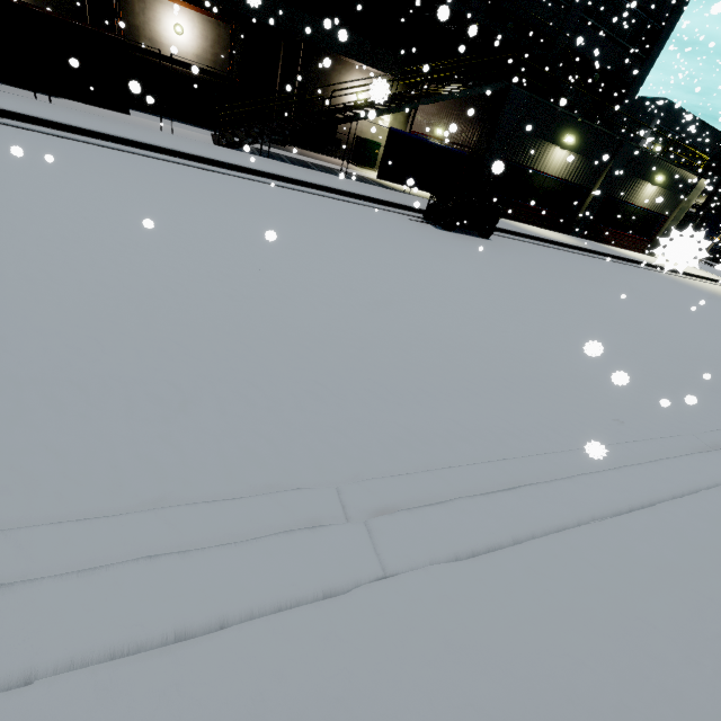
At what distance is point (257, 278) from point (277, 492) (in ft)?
11.7

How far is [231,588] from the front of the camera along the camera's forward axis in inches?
64.8

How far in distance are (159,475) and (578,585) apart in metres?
2.68

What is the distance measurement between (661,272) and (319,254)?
73.3 ft

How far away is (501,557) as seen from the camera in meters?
2.21

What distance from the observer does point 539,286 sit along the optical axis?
373 inches

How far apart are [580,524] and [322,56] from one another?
2374 cm

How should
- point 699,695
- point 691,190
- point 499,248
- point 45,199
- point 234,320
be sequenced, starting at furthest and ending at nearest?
1. point 691,190
2. point 499,248
3. point 45,199
4. point 234,320
5. point 699,695

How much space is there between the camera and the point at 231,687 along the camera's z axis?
140 centimetres

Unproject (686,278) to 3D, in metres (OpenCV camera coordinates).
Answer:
(19.22, -4.81, 21.25)

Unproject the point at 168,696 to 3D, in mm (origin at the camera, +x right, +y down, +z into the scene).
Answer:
(-711, 1244, 1334)

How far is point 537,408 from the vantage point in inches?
169

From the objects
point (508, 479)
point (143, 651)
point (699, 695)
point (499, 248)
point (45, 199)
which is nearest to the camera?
point (143, 651)

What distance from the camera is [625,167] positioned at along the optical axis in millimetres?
19766

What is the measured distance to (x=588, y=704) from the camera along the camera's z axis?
1688mm

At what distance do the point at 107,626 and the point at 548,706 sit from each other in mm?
1938

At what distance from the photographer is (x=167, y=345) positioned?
3.40 meters

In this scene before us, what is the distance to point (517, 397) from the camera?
14.4 feet

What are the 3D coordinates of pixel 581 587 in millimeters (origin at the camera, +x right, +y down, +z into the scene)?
(1338, 1373, 2180)

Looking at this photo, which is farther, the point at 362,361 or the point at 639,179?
the point at 639,179

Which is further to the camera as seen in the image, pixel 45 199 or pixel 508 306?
pixel 508 306

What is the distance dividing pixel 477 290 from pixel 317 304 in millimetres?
4175

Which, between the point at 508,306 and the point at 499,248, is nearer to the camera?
the point at 508,306
